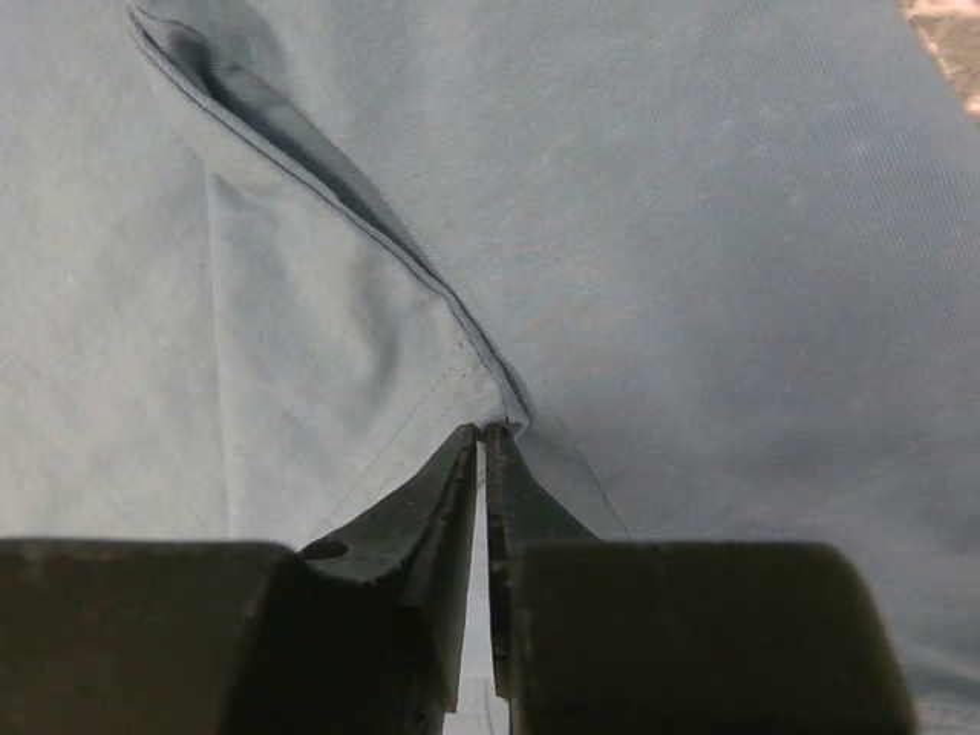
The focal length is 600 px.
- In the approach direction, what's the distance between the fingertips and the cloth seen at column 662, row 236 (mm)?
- Close to 21 millimeters.
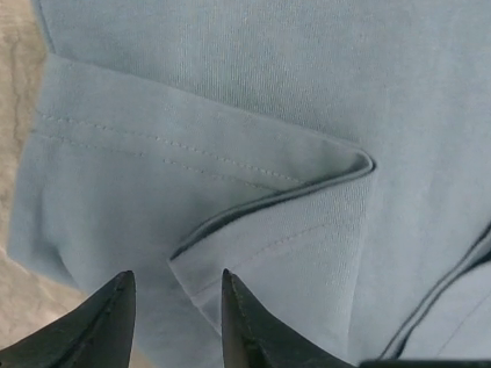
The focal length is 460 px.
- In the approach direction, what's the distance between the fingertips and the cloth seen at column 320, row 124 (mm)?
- Close to 41 millimeters.
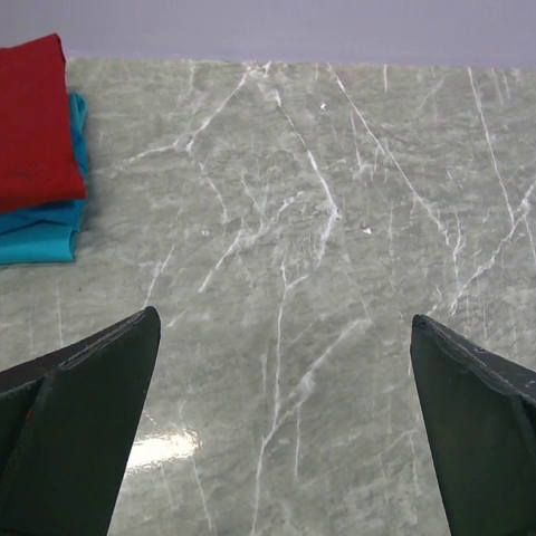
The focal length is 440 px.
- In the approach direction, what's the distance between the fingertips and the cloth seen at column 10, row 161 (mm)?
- Close to 203 millimeters.
